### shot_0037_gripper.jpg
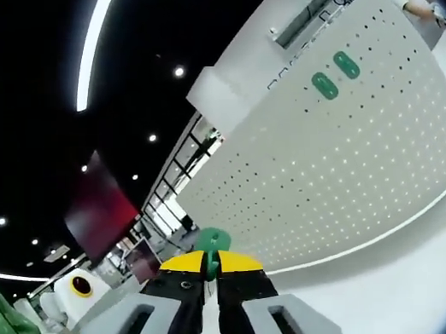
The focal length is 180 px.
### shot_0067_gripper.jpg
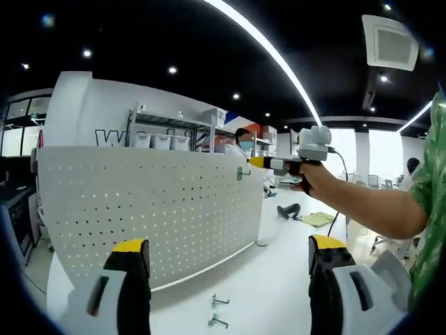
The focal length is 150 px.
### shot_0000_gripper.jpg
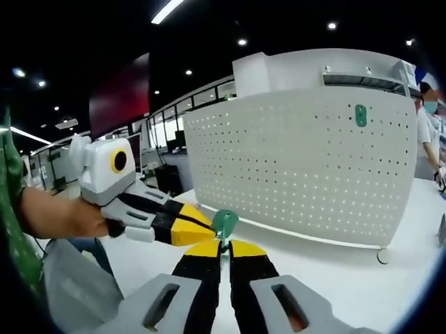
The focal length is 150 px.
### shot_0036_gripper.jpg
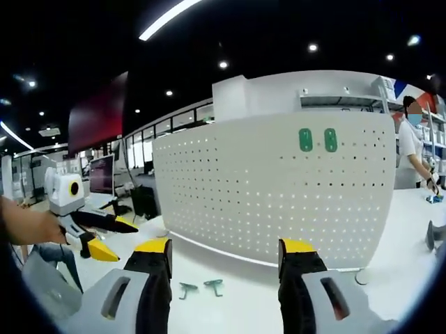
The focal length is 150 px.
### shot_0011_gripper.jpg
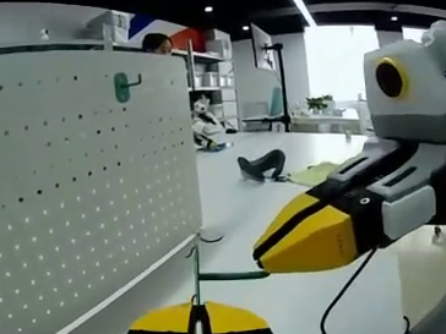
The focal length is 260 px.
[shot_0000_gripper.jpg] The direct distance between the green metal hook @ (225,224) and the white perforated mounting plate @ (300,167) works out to 0.239 m.
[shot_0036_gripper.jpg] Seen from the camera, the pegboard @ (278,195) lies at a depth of 0.289 m.
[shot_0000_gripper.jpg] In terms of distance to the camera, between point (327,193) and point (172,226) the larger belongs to point (327,193).
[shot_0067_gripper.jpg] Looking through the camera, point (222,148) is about 3.297 m away.
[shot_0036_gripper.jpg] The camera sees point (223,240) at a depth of 0.389 m.
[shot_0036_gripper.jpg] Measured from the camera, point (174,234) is 0.518 m away.
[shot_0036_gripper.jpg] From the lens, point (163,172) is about 0.478 m away.
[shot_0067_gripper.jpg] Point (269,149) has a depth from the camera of 4.906 m.
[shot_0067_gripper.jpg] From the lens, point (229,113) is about 4.067 m away.
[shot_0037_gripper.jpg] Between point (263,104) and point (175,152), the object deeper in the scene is point (175,152).
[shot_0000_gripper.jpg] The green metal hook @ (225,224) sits 0.143 m from the camera.
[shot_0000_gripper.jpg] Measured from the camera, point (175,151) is 2.716 m away.
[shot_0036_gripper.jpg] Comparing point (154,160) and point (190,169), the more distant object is point (154,160).
